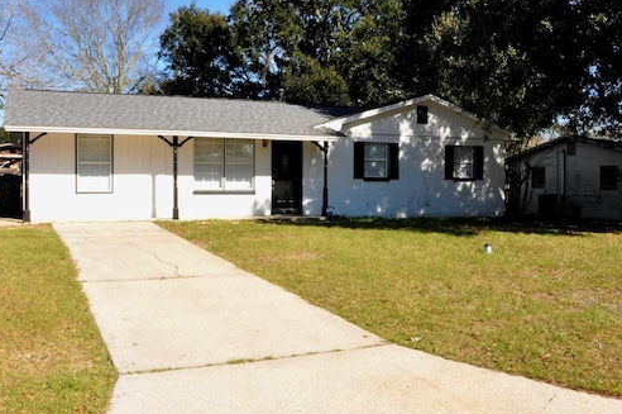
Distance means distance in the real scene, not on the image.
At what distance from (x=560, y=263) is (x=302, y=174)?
929 cm

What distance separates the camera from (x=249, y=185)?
17258 millimetres

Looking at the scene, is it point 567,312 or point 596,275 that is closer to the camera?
point 567,312

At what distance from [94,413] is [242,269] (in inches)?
210

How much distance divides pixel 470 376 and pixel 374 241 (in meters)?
7.90

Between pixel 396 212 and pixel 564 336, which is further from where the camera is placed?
pixel 396 212

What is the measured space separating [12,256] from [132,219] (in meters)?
6.60

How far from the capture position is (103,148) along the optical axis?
15.7m

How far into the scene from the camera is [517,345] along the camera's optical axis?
5.20 meters

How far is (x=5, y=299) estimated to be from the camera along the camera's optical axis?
646cm

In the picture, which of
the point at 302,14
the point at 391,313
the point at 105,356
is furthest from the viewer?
the point at 302,14

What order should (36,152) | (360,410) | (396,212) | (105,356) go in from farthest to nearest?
(396,212) → (36,152) → (105,356) → (360,410)

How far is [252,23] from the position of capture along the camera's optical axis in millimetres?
32052

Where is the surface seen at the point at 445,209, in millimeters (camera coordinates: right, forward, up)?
(4446, 19276, -82)

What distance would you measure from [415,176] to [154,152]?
8083mm

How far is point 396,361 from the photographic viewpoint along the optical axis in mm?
4748

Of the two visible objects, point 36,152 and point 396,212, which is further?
point 396,212

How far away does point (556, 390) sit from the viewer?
13.7 ft

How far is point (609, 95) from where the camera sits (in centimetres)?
1558

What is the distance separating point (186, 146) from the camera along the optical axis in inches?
647

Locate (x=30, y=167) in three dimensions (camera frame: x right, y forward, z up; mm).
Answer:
(-7188, 14955, 1007)

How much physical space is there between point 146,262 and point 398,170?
35.3ft

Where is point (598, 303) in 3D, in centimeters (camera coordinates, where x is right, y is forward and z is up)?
(341, 693, -114)
